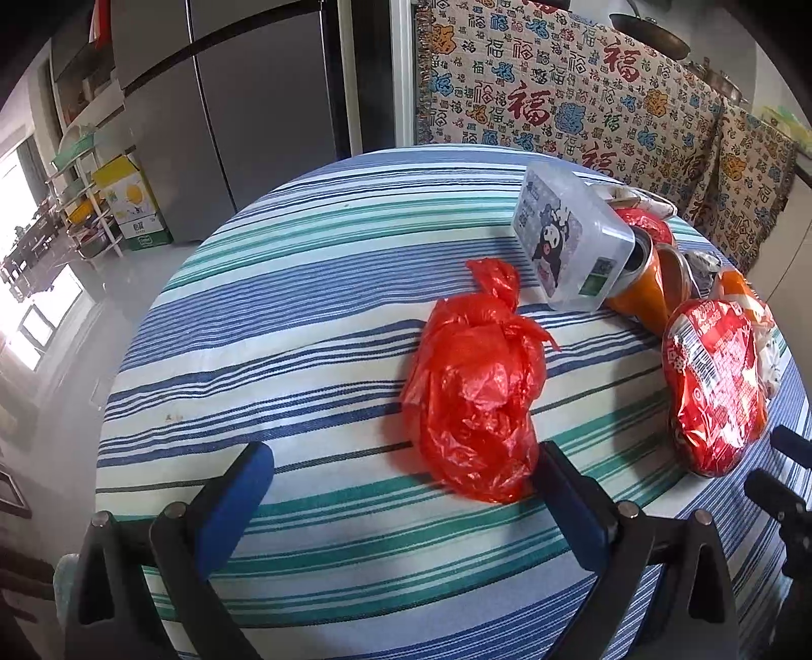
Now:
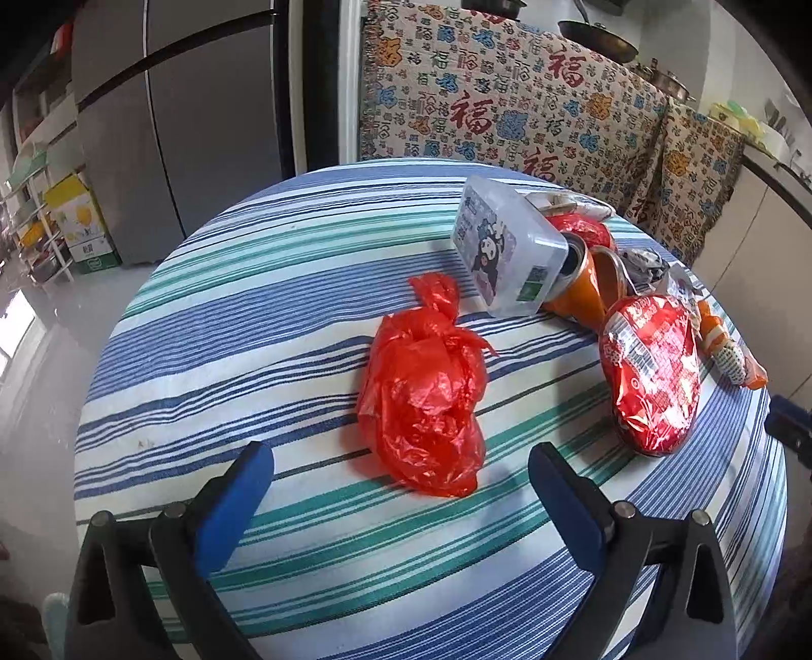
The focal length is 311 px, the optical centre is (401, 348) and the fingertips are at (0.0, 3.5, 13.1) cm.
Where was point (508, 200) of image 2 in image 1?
[572, 187]
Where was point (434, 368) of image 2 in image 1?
[490, 358]
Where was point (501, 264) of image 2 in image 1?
[565, 253]
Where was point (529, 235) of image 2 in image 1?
[595, 224]
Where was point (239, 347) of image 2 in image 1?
[283, 324]
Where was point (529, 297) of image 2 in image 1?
[591, 292]
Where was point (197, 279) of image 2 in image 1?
[243, 254]
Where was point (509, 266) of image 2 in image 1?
[574, 255]
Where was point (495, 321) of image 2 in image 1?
[555, 314]
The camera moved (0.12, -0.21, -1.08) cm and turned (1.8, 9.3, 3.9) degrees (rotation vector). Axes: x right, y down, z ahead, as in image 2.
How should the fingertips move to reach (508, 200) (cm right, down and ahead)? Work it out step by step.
Same point in image 1: (572, 187)
Lens distortion: too large to triangulate
Depth ≈ 16.2 cm
Right of the camera ≈ 6.4 cm
Down from the camera ≈ -8.8 cm
Offset = (right, down, depth) − fingertips = (6.4, -8.8, 16.2) − (0.0, 3.5, 13.1) = (6.4, -12.3, 3.1) cm
If I closed now, would that point be between the fingertips? no
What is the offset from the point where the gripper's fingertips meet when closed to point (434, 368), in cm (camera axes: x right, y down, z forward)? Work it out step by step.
Same point in image 1: (490, 358)
Lens distortion: small
Without the rotation = (490, 358) rotated by (-1.8, -9.3, -3.9) degrees = (438, 363)
Shift in y = 363 − 368 = -5 px, too small to triangulate
Depth ≈ 11.5 cm
Right of the camera = (x − centre x) × depth ÷ focal length = (434 − 401) × 11.5 ÷ 311 = 1.2 cm
Down from the camera = (y − centre y) × depth ÷ focal length = (368 − 348) × 11.5 ÷ 311 = 0.7 cm
Offset = (right, down, depth) − fingertips = (1.2, 0.7, 11.5) − (0.0, 3.5, 13.1) = (1.2, -2.8, -1.6) cm
If I closed now, would that point be between the fingertips? no
